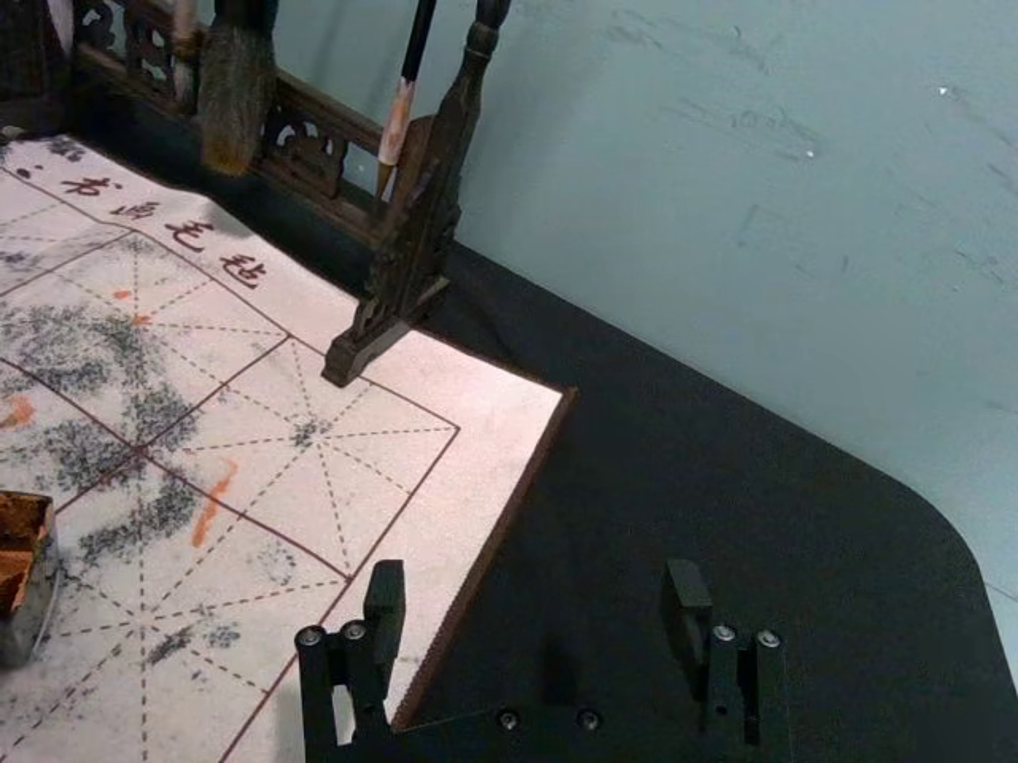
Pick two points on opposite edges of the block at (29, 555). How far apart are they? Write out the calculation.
Physical span ≈ 5.0 cm
Opposite edges: (29, 493), (29, 658)
Span in the image = 658 - 493 = 165 px
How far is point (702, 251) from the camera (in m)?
0.39
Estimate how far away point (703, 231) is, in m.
0.38
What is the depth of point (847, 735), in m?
0.26
